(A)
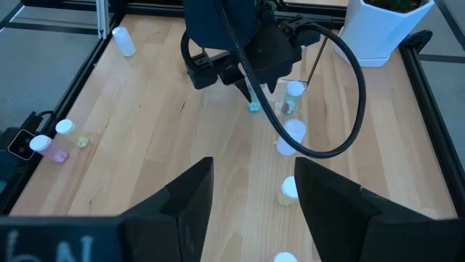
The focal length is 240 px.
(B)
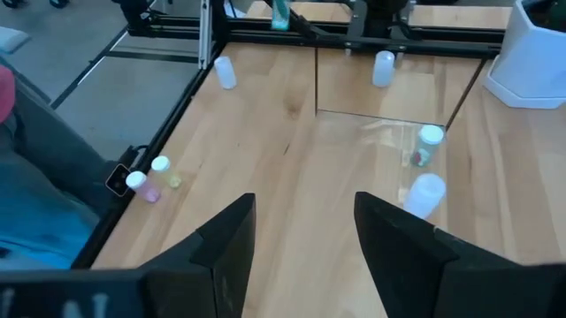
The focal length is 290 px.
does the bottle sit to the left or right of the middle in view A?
left

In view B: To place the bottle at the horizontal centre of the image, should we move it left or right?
right

